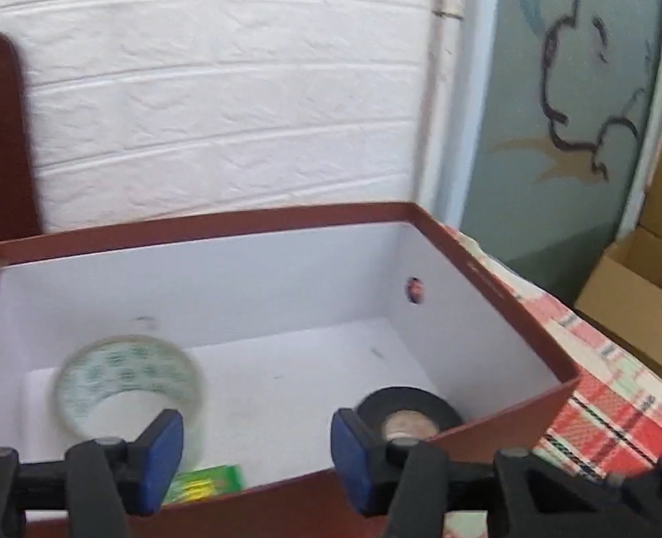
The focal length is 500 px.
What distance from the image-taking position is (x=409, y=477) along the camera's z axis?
8.6cm

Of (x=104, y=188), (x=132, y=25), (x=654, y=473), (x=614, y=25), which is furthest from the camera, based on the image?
(x=614, y=25)

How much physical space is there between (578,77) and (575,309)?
0.549m

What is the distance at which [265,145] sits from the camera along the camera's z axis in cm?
54.4

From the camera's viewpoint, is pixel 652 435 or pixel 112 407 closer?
pixel 112 407

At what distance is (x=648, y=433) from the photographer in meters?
0.329

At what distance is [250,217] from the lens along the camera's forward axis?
0.322 metres

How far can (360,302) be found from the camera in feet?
1.319

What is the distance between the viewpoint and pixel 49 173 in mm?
405

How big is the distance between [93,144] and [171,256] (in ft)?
0.649

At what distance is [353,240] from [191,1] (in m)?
0.281

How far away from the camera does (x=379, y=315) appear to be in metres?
0.418

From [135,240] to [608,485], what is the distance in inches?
11.16

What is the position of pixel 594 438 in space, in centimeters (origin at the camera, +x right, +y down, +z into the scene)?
(20.6, 12.3, 32.7)

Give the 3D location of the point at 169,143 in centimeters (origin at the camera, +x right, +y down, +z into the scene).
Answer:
(-15.9, -12.8, 47.2)

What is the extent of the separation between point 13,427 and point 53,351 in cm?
8.1

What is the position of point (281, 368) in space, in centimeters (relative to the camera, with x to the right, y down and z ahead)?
(-3.6, 7.3, 36.0)

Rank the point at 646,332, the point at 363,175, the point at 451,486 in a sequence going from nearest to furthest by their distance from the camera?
the point at 451,486
the point at 363,175
the point at 646,332

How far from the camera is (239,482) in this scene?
251mm

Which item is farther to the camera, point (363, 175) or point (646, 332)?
point (646, 332)

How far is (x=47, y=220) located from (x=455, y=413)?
1.300ft

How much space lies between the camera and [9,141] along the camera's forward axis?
1.133 ft

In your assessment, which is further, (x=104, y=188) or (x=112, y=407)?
(x=104, y=188)
